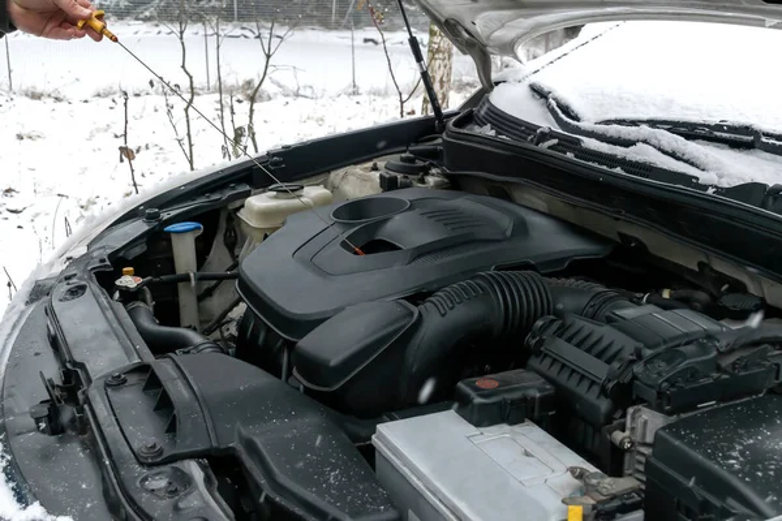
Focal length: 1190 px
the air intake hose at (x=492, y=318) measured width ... 0.09 metres
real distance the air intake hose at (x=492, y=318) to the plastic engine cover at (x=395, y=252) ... 0.20 metres
